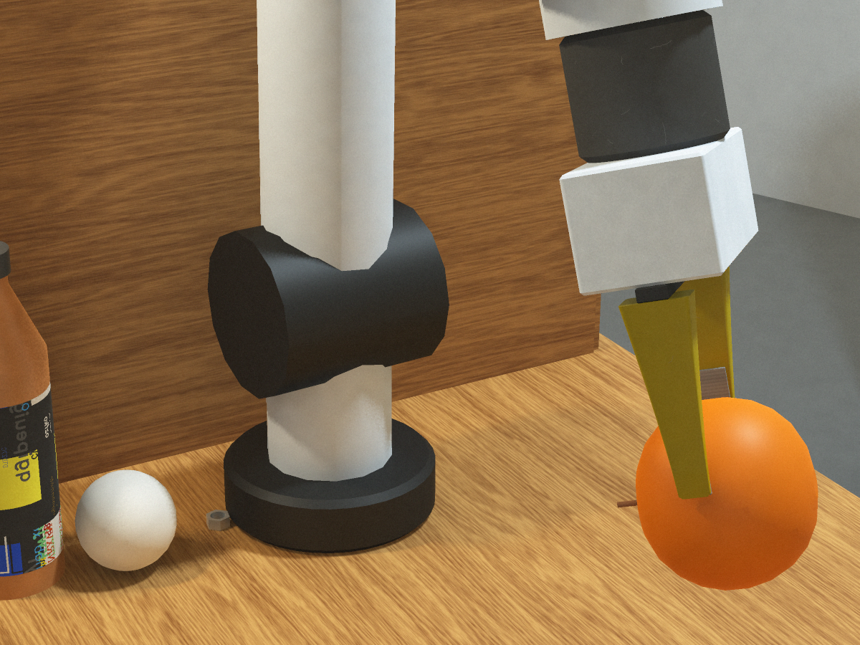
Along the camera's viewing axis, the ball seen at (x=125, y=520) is 99.5 centimetres out.
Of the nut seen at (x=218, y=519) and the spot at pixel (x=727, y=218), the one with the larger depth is the nut seen at (x=218, y=519).
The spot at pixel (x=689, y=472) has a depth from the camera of 73.8 centimetres.
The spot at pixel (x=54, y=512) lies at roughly 100.2 centimetres from the camera.
